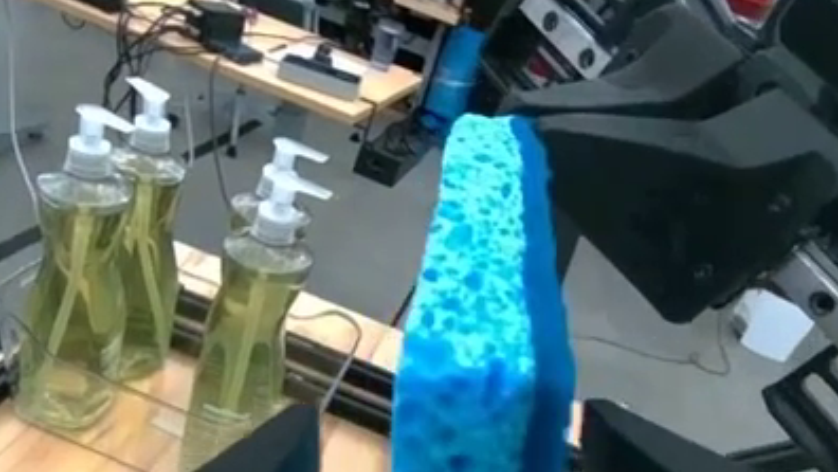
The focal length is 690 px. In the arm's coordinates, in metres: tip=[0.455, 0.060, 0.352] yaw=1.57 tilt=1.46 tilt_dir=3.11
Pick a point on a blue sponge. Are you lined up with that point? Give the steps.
Blue sponge: at (487, 362)
Where the gripper would land, going straight down: (456, 436)
Error right in the picture ≈ -0.011 m (measured in the arm's xy plane; from this camera angle, the point appears right of the landing spot)
Error up in the picture ≈ -0.031 m (measured in the arm's xy plane; from this camera angle, the point appears above the landing spot)
Picture right, in the arm's axes = (cos(yaw), sin(yaw)) = (cos(1.57), sin(1.57)) = (0.001, 1.000)
Picture up, in the arm's axes = (-sin(yaw), cos(yaw)) = (-1.000, 0.001)
Move = error right * picture right + error up * picture up = -0.011 * (0.001, 1.000) + (-0.031) * (-1.000, 0.001) = (0.031, -0.011) m
Target = tip + move = (0.455, 0.060) + (0.031, -0.011) = (0.486, 0.049) m
Distance to move = sqrt(0.031^2 + (-0.011)^2) = 0.033 m
Lined up (within 0.02 m)? 0.033 >= 0.02, so no
